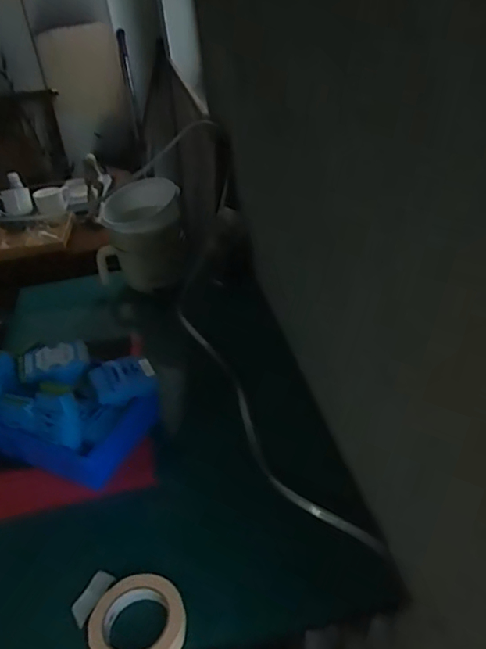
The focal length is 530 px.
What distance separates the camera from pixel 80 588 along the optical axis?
67.2 cm

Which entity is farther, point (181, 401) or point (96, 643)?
point (181, 401)

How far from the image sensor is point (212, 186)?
1.341m

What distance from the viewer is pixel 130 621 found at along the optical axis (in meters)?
0.651

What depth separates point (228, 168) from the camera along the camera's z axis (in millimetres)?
1320

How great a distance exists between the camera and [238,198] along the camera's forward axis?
1.292m

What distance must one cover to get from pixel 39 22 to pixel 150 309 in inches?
71.35

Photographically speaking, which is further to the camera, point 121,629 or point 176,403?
point 176,403

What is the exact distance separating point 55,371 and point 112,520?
264 mm

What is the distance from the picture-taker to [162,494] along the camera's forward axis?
2.613ft

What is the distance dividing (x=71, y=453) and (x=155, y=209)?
0.645 metres

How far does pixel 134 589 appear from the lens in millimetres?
656

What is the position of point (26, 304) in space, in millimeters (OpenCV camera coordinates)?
(-509, -47, 1241)

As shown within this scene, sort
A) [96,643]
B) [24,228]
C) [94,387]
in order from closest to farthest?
[96,643]
[94,387]
[24,228]

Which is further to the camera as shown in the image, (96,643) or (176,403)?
(176,403)

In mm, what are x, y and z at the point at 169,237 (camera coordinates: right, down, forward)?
(-169, -201, 1223)

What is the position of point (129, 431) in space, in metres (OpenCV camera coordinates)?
(-0.182, 0.170, 0.845)

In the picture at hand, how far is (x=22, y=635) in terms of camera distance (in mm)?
622

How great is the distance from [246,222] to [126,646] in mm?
917

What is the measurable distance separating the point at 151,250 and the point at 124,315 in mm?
215

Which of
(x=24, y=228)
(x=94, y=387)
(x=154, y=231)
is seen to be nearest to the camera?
(x=94, y=387)

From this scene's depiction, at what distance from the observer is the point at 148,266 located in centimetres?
122.7

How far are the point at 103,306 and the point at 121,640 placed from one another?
83.3 centimetres
